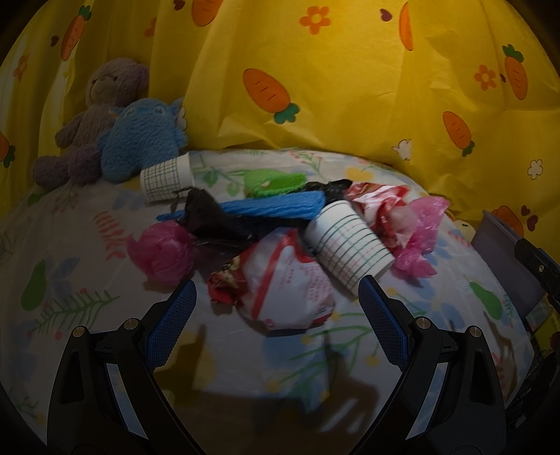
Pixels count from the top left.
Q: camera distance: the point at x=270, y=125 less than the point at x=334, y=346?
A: no
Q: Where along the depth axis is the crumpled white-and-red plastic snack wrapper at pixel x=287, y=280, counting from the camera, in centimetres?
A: 14.3
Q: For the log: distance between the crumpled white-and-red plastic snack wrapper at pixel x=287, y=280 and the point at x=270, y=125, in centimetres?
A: 44.1
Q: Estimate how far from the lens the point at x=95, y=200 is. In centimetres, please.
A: 26.0
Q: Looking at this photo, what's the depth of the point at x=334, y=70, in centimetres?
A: 35.8
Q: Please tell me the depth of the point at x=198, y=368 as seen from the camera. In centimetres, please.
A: 11.9
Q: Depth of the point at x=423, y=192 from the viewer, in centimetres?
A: 40.7
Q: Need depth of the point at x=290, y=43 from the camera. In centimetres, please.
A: 35.2
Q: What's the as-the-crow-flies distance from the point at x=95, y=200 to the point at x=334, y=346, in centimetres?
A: 39.4
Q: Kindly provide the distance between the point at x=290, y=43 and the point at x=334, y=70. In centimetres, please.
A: 12.1
